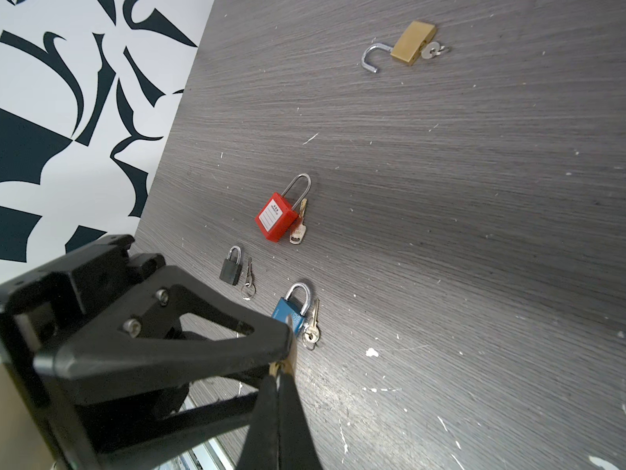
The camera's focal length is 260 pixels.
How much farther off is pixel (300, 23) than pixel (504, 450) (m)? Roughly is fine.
About 0.22 meters.
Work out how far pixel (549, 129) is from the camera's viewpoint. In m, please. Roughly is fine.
That's 0.22 meters.
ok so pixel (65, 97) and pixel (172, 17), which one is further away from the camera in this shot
It would be pixel (172, 17).
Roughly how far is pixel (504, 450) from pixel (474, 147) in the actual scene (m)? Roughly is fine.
0.21 meters
